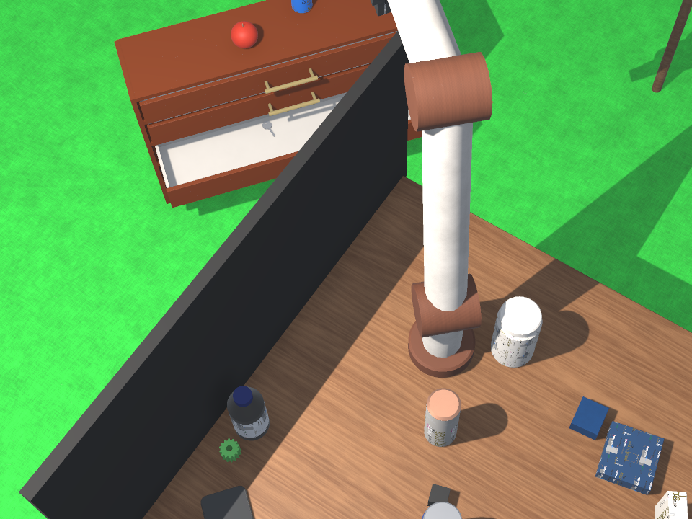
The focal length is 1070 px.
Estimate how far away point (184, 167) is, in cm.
285.5
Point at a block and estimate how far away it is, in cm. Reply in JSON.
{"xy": [589, 418], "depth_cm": 173.0}
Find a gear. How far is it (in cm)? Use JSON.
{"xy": [228, 447], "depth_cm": 174.1}
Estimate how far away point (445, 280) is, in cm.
157.6
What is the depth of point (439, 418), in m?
1.629
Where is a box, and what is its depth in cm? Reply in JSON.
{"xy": [630, 458], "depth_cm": 169.5}
